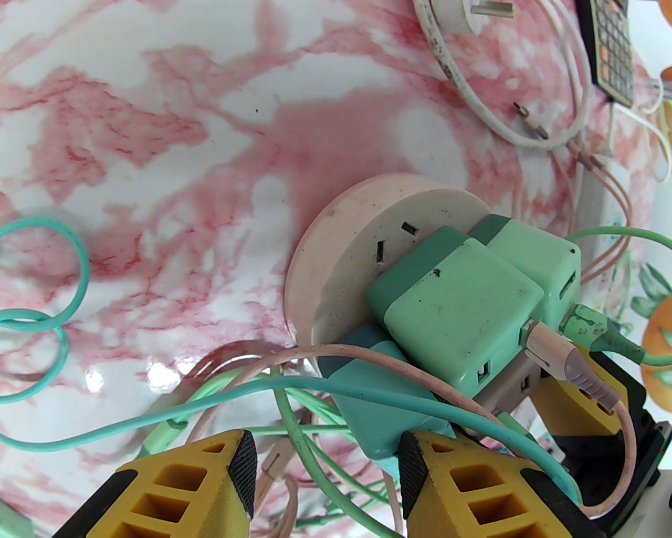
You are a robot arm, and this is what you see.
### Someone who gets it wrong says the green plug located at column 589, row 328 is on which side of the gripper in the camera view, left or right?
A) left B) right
A

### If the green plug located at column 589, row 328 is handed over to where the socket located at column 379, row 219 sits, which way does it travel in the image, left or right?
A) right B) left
B

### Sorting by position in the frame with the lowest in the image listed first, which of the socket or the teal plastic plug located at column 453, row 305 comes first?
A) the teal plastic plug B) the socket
A

